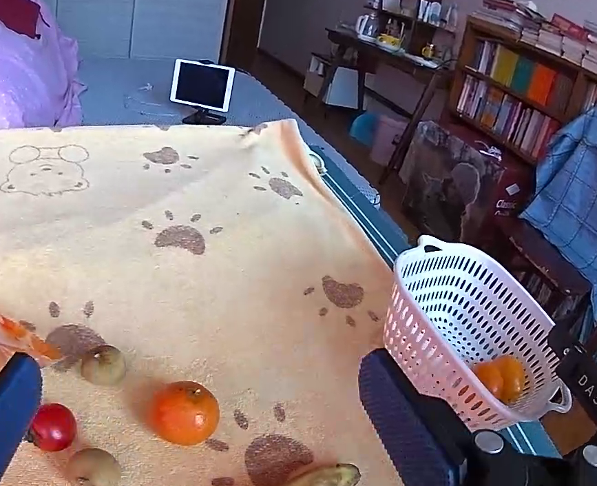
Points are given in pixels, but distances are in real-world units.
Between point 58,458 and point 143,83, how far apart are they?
1.982 metres

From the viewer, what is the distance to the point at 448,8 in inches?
95.09

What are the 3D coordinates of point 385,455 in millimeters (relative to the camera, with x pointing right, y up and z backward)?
(67, -144, -265)

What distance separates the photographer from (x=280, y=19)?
15.429 ft

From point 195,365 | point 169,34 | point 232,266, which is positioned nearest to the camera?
point 195,365

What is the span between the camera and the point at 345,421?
28.0 centimetres

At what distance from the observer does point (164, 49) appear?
3.390 m

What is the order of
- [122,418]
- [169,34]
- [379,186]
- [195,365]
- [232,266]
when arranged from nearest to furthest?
[122,418]
[195,365]
[232,266]
[379,186]
[169,34]

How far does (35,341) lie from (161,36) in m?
3.758

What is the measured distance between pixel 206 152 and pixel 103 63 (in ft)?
6.856

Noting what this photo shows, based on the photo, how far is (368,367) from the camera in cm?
11.2

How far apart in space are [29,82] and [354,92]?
279.3cm

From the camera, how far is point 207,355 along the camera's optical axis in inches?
11.46

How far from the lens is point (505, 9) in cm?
179.5

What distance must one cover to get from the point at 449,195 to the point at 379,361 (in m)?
2.004

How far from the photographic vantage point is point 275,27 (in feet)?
15.802

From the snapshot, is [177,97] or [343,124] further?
[343,124]

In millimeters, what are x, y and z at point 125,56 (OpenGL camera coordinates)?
(-1464, 1670, -3276)

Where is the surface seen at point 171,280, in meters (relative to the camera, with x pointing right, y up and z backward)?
(-0.102, -0.031, -0.333)

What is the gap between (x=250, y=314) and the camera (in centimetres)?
33.4

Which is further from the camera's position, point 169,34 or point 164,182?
point 169,34

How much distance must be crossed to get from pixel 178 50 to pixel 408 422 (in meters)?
3.934

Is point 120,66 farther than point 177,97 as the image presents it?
Yes
